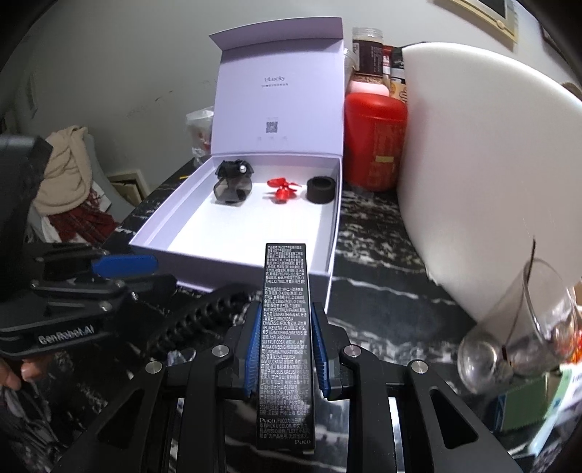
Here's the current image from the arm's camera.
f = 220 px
What's the distance from my viewpoint to pixel (301,376)? Measure in centimetres. Reply in plain English.

The camera is 8.9 cm from pixel (301,376).

What's the distance from my viewpoint to pixel (162,267)? Measure in centimetres. Reply in plain English.

The camera is 22.5 cm from pixel (162,267).

What's the distance from my viewpoint to pixel (239,384)? Measure in centimetres. Reply in plain English.

The camera is 6.6 cm from pixel (239,384).

